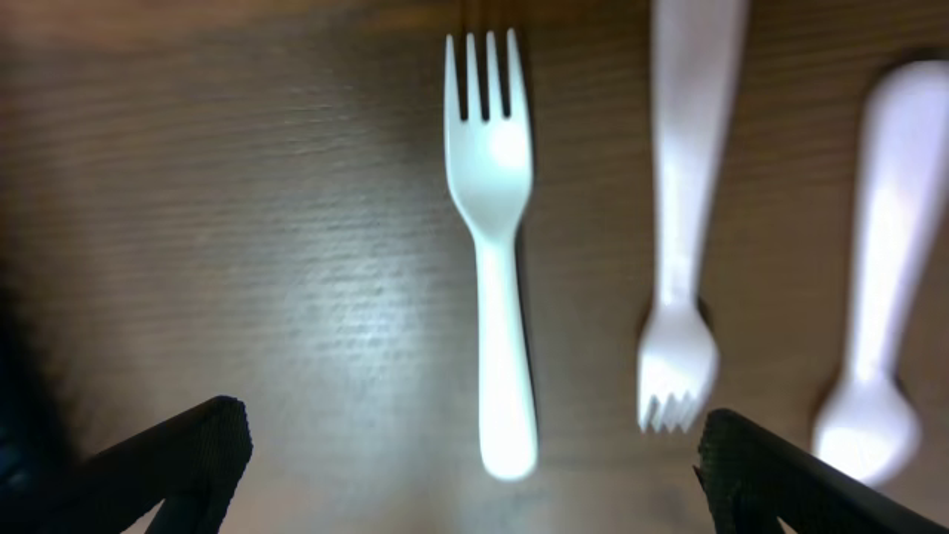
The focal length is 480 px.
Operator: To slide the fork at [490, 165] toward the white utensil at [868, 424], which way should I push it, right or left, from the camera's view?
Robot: right
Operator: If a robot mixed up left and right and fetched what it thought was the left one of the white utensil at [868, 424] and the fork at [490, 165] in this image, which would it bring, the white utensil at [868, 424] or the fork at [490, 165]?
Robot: the white utensil
